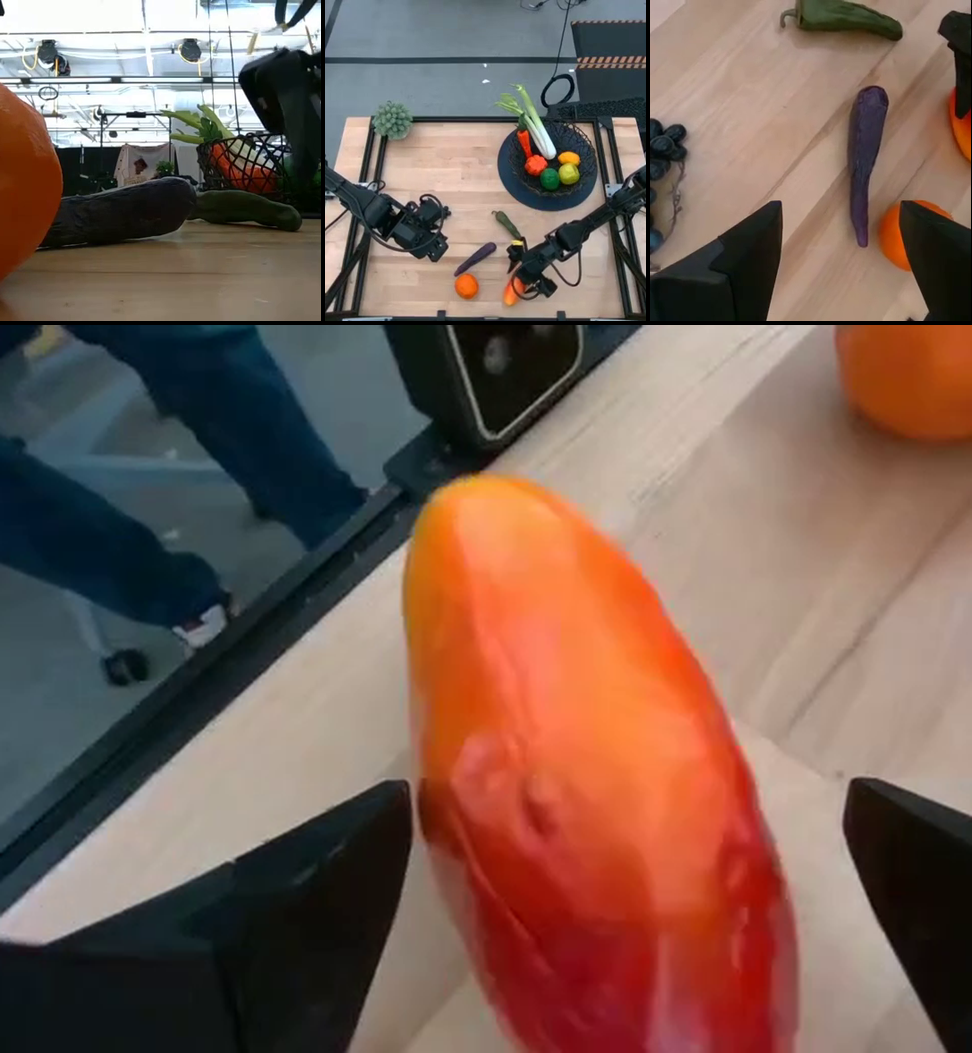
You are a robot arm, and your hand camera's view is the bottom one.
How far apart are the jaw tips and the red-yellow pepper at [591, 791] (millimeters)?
20 millimeters.
